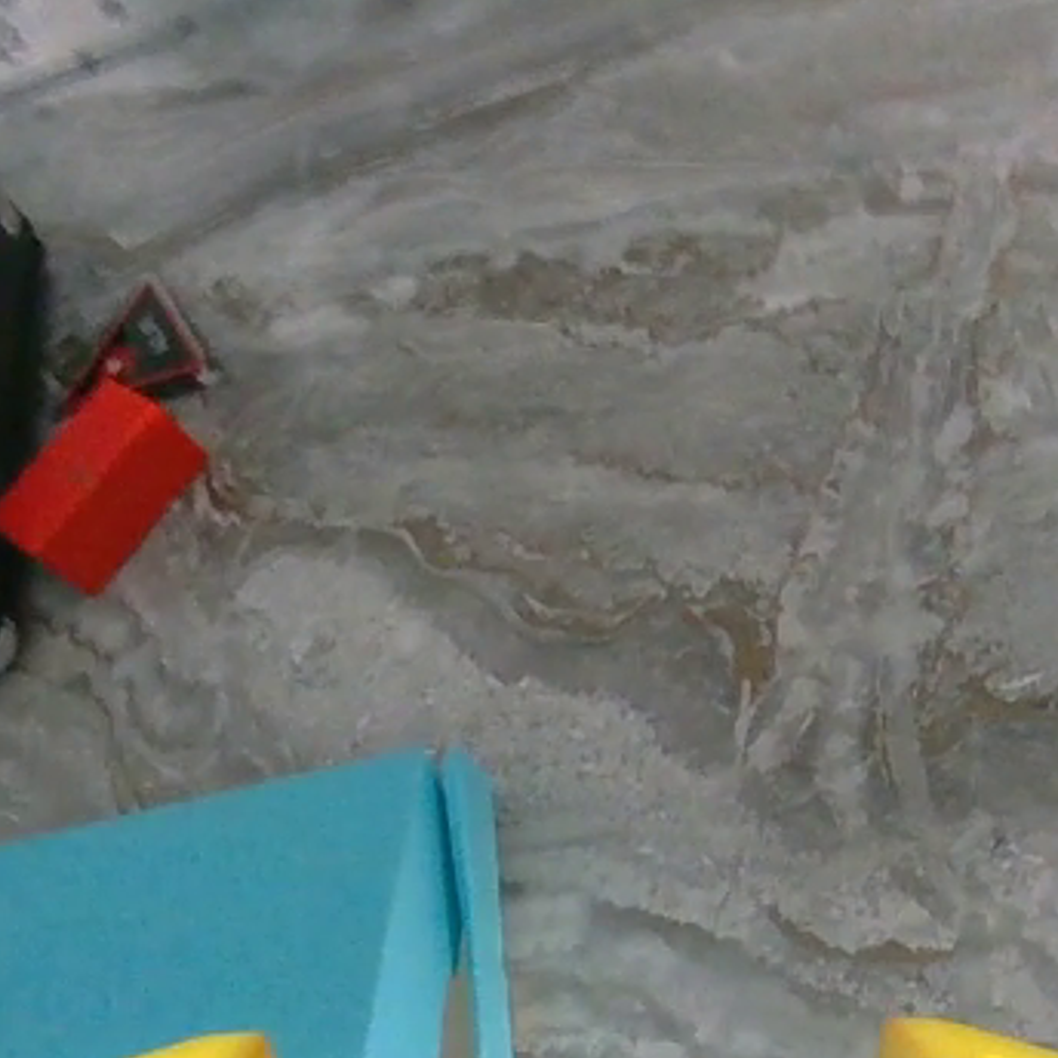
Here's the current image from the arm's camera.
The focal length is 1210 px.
> Can you estimate how long the red block is?
A. 0.19m
B. 0.03m
C. 0.11m
D. 0.06m
D
> What distance separates the red block from the camera?
A. 0.37m
B. 0.18m
A
> How much is the width of the red block? Roughly is fine.
0.04m
